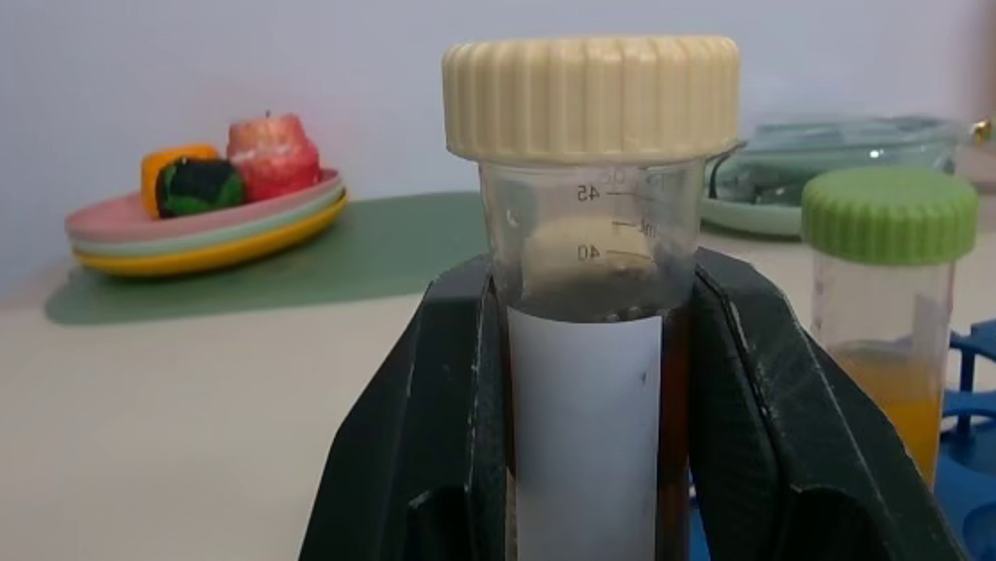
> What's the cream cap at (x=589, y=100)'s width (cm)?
1.2 centimeters
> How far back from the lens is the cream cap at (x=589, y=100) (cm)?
6.8 centimeters
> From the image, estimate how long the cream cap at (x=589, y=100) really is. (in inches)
1.2 inches
